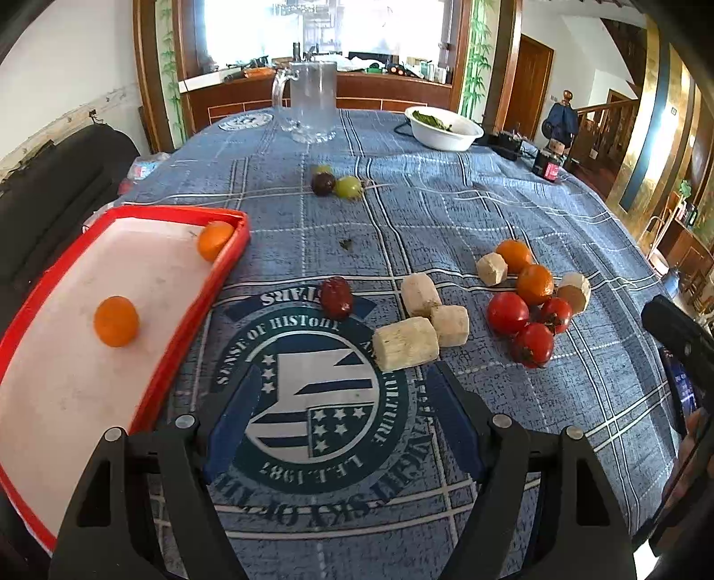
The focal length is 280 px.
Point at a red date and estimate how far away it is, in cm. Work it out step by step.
Position in the image: (335, 295)
Edge pixels: (336, 276), (336, 319)
Size in the image = 319 − 276 = 43 px
True size ≈ 3.0 cm
Distance = focal length × true size ÷ size in the image = 280 × 3.0 ÷ 43 = 19.5 cm
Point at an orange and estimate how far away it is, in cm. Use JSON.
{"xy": [534, 284], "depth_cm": 18.4}
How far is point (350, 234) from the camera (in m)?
0.247
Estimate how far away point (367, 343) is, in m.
0.176
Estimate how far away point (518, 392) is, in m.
0.149
